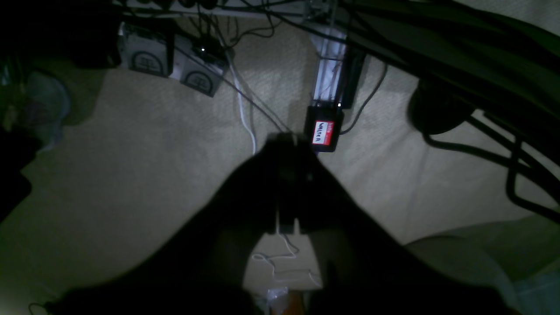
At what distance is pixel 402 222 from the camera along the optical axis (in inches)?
42.91

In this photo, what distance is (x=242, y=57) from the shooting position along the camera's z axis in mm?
647

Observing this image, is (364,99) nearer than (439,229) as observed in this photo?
Yes

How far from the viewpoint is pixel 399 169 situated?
92.1 cm

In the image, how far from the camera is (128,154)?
79.9cm

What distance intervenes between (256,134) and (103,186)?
609 millimetres

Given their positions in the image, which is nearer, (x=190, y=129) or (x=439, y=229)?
(x=190, y=129)

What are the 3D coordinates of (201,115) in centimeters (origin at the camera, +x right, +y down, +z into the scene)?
(-25.6, -13.8, 73.3)

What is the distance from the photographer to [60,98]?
25.84 inches

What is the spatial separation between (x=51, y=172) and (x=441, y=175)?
1.45 m

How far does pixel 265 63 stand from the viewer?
0.66 metres

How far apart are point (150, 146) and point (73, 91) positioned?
0.818 ft

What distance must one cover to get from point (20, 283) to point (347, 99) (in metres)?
1.81

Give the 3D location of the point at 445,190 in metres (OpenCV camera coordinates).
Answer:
(0.676, 0.128, 0.993)

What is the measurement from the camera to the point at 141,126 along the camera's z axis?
29.33 inches

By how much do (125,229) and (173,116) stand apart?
1.972 ft

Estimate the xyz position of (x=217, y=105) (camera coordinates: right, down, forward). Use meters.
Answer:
(-0.203, -0.166, 0.717)

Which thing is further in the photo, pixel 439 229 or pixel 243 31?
pixel 439 229

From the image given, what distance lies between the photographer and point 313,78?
0.69 m

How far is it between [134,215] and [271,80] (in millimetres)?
776

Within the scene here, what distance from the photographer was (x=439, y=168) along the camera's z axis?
92.8 cm
